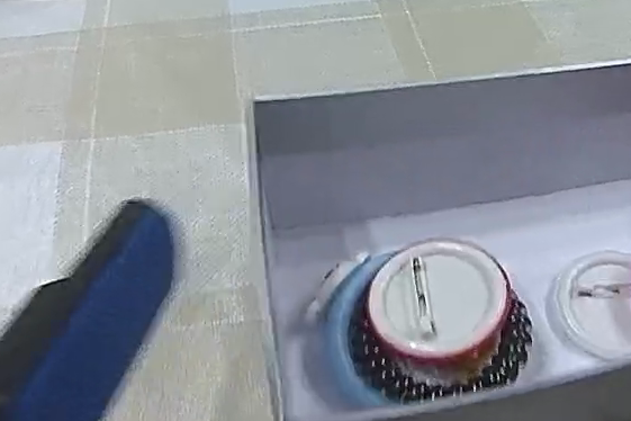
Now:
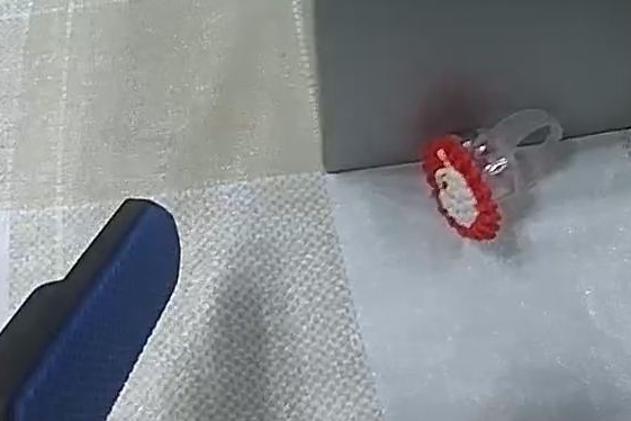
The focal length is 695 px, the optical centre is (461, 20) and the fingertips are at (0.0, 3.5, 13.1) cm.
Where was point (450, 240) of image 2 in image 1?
out of view
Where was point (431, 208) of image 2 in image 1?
out of view
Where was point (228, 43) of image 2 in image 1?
[219, 380]
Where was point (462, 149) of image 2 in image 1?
out of view
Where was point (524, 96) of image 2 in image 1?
out of view
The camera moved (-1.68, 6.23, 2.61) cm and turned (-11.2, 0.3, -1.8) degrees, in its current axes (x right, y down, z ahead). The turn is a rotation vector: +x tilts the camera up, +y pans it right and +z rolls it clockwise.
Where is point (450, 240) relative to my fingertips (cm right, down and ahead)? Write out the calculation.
Match in image 1: out of view, so can't triangulate
Depth by eye ~ 14.1 cm
Right of the camera = (x - centre x) * depth / focal length = (450 - 461) * 14.1 / 695 = -0.2 cm
Down from the camera = (y - centre y) * depth / focal length = (240 - 20) * 14.1 / 695 = 4.5 cm
Offset = (right, down, depth) - fingertips = (-0.2, 4.5, 14.1) - (0.0, 3.5, 13.1) = (-0.2, 1.0, 1.0) cm
Between the fingers? maybe
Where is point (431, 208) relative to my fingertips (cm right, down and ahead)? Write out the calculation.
Match in image 1: out of view, so can't triangulate
Depth by eye ~ 14.6 cm
Right of the camera = (x - centre x) * depth / focal length = (431 - 461) * 14.6 / 695 = -0.6 cm
Down from the camera = (y - centre y) * depth / focal length = (208 - 20) * 14.6 / 695 = 3.9 cm
Offset = (right, down, depth) - fingertips = (-0.6, 3.9, 14.6) - (0.0, 3.5, 13.1) = (-0.6, 0.4, 1.5) cm
Between the fingers? maybe
